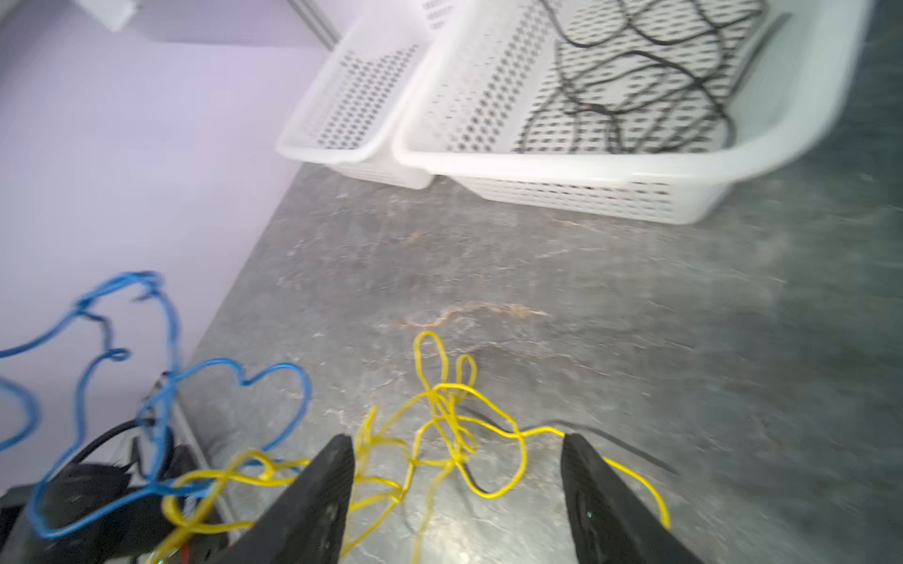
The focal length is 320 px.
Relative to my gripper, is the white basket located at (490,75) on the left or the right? right
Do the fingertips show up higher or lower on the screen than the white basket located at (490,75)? lower
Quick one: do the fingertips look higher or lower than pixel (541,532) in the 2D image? higher
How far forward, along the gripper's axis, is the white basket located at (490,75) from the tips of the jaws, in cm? 31.7 centimetres
